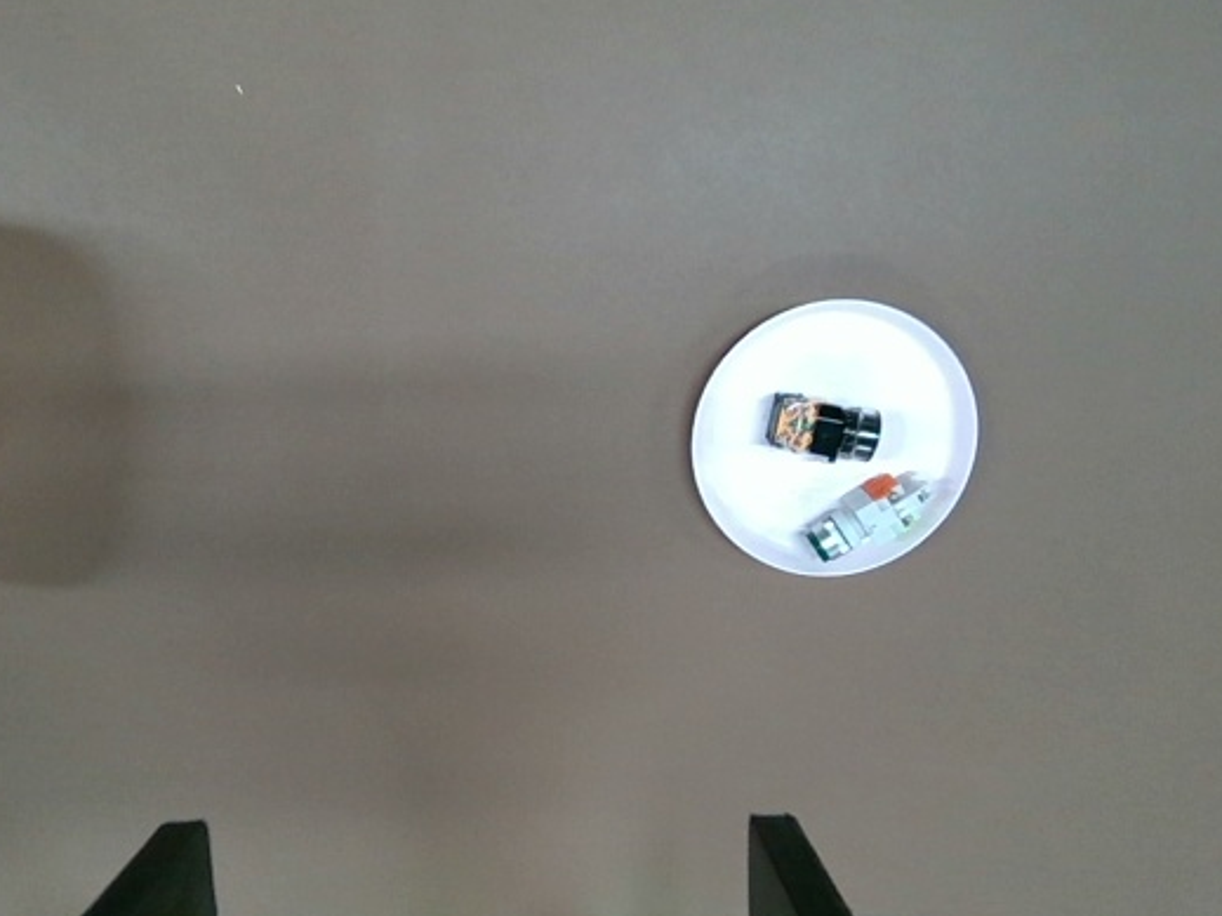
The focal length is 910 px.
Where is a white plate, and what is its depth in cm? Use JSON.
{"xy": [846, 352], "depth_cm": 58.9}
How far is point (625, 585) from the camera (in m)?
0.65
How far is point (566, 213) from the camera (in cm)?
58.3
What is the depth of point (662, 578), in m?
0.64
